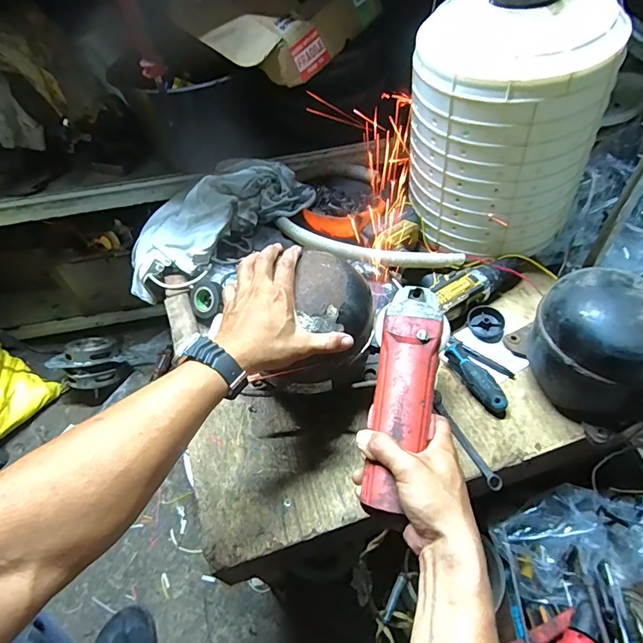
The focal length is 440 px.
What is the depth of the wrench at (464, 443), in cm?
59.3
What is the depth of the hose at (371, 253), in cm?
72.1
